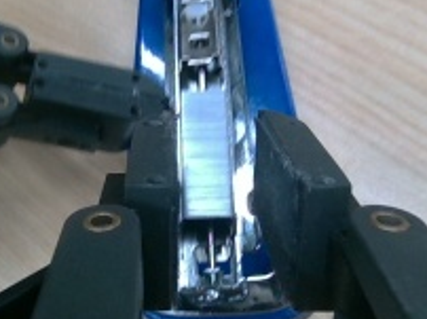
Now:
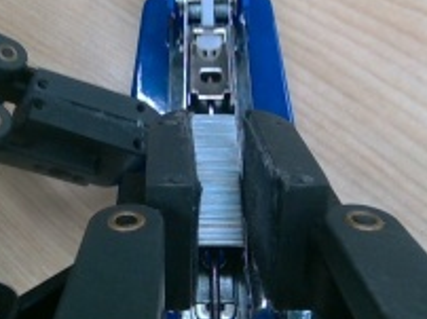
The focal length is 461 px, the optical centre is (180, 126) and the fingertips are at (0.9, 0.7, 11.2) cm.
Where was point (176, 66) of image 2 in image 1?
[170, 35]
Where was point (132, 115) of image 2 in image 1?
[128, 85]
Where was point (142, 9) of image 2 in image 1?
out of view
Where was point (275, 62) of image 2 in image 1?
[268, 22]
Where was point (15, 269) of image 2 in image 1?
[45, 233]
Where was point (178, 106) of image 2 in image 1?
[171, 73]
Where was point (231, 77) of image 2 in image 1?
[219, 39]
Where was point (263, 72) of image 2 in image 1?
[255, 34]
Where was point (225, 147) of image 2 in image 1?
[215, 121]
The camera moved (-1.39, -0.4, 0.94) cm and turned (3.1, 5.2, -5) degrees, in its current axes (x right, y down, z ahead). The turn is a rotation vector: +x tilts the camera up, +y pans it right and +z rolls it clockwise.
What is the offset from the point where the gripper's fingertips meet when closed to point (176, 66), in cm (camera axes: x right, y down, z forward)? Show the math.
Match in image 1: (170, 35)
Lens distortion: small
Without the rotation = (170, 35) rotated by (-3.1, -5.2, 5) degrees = (135, 58)
Disparity in x = 135 − 176 = -41 px
Pixels from centre = 135 − 180 = -45 px
Depth = (focal length × move right − pixels from centre × move ahead) ÷ disparity = (461 × (-1.39) − (-45) × 0.94) ÷ (-41) = (-640.79 − (-42.3)) ÷ (-41) = -598.49 ÷ (-41) = 14.6 cm
Right of the camera = (x − centre x) × depth ÷ focal length = (176 − 180) × 14.6 ÷ 461 = -0.1 cm
Down from the camera = (y − centre y) × depth ÷ focal length = (66 − 126) × 14.6 ÷ 461 = -1.9 cm
Offset = (right, down, depth) − fingertips = (-0.1, -1.9, 14.6) − (0.9, 0.7, 11.2) = (-1.0, -2.6, 3.4) cm
Between the fingers? no
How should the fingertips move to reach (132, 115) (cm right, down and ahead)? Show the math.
Match in image 1: (128, 85)
Lens distortion: small
Without the rotation = (128, 85) rotated by (-3.1, -5.2, 5) degrees = (88, 103)
Disparity in x = 88 − 132 = -44 px
Pixels from centre = 88 − 180 = -92 px
Depth = (focal length × move right − pixels from centre × move ahead) ÷ disparity = (461 × (-1.39) − (-92) × 0.94) ÷ (-44) = (-640.79 − (-86.48)) ÷ (-44) = -554.31 ÷ (-44) = 12.6 cm
Right of the camera = (x − centre x) × depth ÷ focal length = (132 − 180) × 12.6 ÷ 461 = -1.3 cm
Down from the camera = (y − centre y) × depth ÷ focal length = (115 − 126) × 12.6 ÷ 461 = -0.3 cm
Offset = (right, down, depth) − fingertips = (-1.3, -0.3, 12.6) − (0.9, 0.7, 11.2) = (-2.2, -1.0, 1.4) cm
Between the fingers? no
